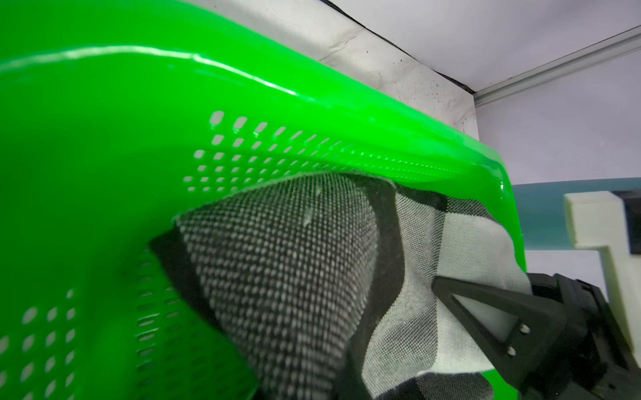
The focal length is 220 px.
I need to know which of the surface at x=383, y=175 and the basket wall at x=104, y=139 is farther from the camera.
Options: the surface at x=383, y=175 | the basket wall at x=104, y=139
the surface at x=383, y=175
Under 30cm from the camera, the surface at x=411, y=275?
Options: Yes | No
Yes
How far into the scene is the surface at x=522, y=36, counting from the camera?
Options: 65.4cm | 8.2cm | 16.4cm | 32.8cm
32.8cm
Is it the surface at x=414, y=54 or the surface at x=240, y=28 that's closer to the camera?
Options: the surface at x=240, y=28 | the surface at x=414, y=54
the surface at x=240, y=28
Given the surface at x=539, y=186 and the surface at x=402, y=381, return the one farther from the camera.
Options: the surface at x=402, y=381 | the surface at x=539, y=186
the surface at x=539, y=186
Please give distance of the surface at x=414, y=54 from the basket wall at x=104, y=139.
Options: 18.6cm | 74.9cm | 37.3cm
37.3cm
